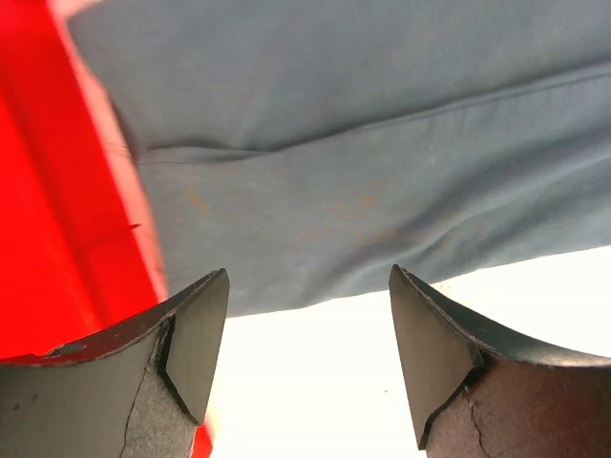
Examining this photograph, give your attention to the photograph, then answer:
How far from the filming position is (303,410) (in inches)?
11.31

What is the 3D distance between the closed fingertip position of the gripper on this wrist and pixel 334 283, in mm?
103

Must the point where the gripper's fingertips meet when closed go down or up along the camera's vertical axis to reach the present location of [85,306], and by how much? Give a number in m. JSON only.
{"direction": "down", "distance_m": 0.022}

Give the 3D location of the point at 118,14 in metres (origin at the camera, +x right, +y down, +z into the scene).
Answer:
(-0.117, -0.132, 0.226)

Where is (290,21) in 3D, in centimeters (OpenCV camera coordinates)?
(-1.1, -11.7, 20.8)

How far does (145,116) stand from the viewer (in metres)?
0.242

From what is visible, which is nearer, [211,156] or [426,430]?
[426,430]

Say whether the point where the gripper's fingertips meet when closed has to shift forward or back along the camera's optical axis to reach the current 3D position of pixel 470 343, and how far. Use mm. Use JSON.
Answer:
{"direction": "back", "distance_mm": 73}

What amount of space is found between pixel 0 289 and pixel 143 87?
193 millimetres

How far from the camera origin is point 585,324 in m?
0.223

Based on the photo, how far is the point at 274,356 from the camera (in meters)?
0.278

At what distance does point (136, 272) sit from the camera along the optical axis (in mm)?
254

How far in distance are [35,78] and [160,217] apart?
0.105 metres

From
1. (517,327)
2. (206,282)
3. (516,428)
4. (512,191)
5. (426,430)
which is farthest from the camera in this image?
(517,327)

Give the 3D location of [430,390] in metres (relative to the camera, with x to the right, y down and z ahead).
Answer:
(0.032, 0.043, 0.100)

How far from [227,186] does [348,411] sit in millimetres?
187

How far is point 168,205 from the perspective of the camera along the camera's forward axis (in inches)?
10.15

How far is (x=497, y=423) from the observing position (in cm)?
6.4

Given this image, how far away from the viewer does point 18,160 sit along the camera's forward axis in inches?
6.94

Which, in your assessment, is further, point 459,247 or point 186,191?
point 186,191

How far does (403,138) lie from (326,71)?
0.058 metres

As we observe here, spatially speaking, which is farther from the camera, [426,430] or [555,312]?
[555,312]

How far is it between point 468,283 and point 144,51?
247 millimetres

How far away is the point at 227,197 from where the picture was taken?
24.7cm

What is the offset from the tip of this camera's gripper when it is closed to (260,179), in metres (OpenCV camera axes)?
(-0.031, -0.051, 0.090)

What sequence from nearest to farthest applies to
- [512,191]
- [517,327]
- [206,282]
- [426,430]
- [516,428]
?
[516,428] < [426,430] < [206,282] < [512,191] < [517,327]

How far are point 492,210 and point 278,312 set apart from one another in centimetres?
15.4
